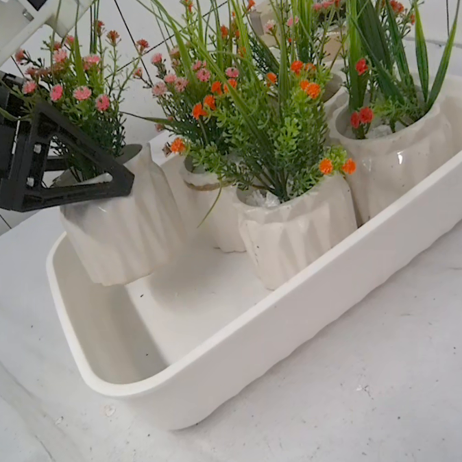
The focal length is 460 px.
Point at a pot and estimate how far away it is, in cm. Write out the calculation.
Position in the image: (125, 231)
Edge pixels: (73, 246), (171, 191)
Size in pixels = sqrt((171 - 73)^2 + (246 - 191)^2) = 112 px
True size: about 8.5 cm
Depth = focal length * true size / size in pixels = 460 * 8.5 / 112 = 34.9 cm
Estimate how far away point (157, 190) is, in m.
0.357
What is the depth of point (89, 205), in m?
0.338
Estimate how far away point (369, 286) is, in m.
0.326
